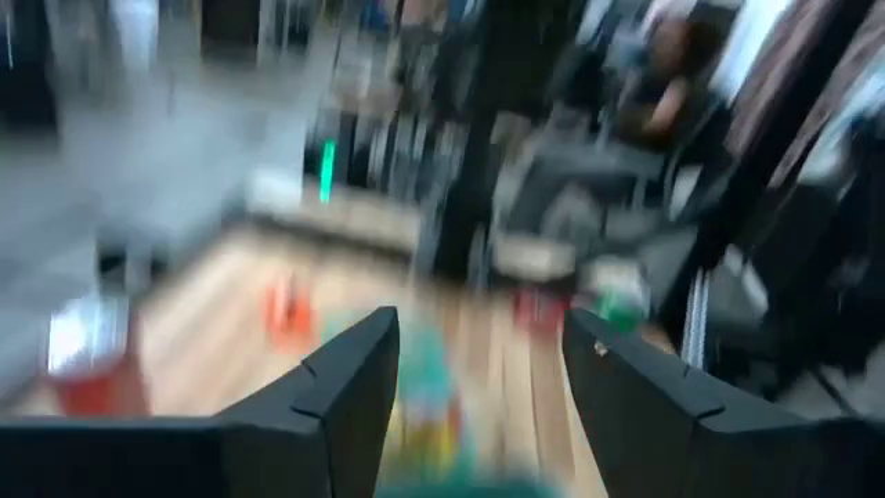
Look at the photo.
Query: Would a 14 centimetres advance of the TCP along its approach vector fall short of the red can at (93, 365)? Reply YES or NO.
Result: YES
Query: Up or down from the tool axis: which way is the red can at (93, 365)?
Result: Down
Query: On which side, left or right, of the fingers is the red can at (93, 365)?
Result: Left
